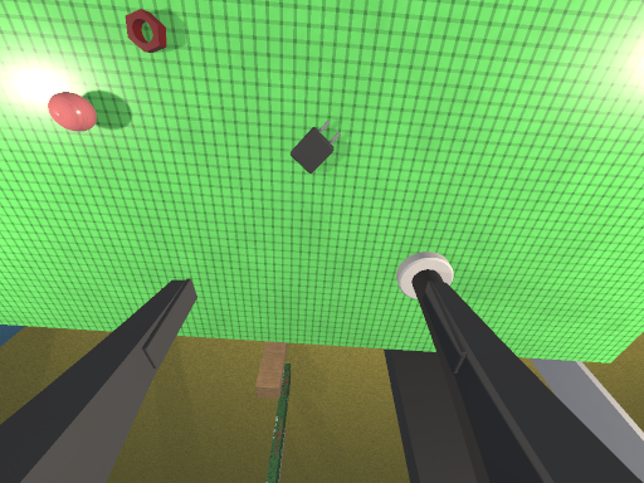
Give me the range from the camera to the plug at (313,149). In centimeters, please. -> 34.6 centimeters
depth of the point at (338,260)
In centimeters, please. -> 45.8 centimeters
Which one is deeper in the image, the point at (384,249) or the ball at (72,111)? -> the point at (384,249)
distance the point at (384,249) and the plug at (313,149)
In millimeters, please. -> 198 millimeters
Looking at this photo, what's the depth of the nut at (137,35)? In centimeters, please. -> 29.1 centimeters
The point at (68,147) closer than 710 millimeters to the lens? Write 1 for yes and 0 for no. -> 1
